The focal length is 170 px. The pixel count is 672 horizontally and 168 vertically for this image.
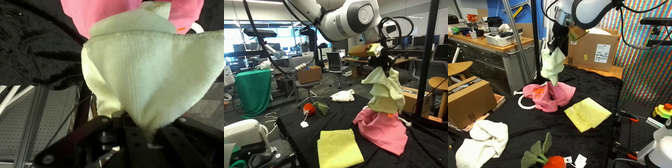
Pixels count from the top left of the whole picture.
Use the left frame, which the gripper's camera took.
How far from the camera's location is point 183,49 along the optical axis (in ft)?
0.447

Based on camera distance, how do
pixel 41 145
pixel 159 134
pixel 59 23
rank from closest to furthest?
pixel 159 134 < pixel 59 23 < pixel 41 145

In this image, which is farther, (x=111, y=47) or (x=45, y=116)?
(x=45, y=116)

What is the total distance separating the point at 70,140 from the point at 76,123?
0.852ft

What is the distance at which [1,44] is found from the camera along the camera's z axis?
0.430 metres

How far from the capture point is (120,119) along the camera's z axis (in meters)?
0.126

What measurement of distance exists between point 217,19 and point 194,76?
1.101ft

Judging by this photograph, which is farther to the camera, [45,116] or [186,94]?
[45,116]

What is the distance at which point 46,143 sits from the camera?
994 mm

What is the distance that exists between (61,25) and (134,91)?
33.0cm

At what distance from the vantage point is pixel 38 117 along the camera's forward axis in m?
1.136

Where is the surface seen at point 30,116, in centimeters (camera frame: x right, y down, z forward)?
(-48.7, 19.5, 99.8)

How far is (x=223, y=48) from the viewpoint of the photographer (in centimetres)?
12.8

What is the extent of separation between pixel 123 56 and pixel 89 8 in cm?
24.5

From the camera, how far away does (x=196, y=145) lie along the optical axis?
113 mm

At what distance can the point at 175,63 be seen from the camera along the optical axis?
0.439ft

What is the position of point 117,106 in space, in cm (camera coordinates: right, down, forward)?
(0.5, 2.0, 15.2)
